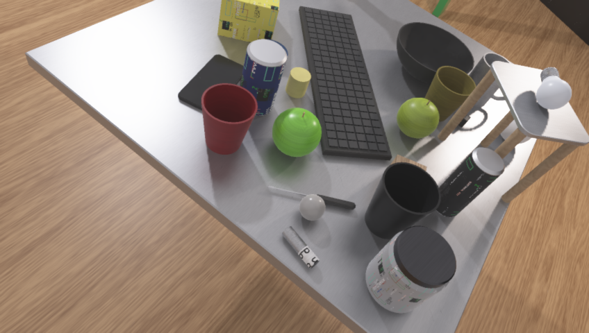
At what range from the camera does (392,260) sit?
1.742ft

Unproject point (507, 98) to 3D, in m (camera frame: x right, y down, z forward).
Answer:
(0.331, -0.106, 0.645)

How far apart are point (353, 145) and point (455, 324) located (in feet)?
1.068

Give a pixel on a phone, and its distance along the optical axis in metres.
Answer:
[210,77], 0.762 metres

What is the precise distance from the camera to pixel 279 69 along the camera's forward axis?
0.665m

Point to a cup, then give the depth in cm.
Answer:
(407, 194), 65.6 cm

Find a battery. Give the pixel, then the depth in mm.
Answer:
(300,247), 589 mm

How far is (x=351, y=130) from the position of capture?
29.82 inches

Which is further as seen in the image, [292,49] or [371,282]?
[292,49]

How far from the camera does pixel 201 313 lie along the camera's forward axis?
1134mm

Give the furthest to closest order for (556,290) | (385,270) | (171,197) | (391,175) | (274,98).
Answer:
(556,290) > (171,197) > (274,98) > (391,175) > (385,270)

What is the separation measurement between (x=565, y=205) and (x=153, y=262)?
165.6cm

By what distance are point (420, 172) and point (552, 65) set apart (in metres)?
2.357

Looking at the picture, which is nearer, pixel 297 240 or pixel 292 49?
pixel 297 240

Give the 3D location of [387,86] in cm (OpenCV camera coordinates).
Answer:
(19.9, -17.2, 89.1)

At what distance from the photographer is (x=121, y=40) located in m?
0.773

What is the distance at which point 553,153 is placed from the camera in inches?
26.44

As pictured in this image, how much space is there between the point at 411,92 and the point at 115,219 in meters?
0.911

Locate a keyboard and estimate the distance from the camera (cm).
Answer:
(342, 87), 82.4 cm

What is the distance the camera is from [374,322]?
0.569 meters

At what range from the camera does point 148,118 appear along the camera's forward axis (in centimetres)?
68.1
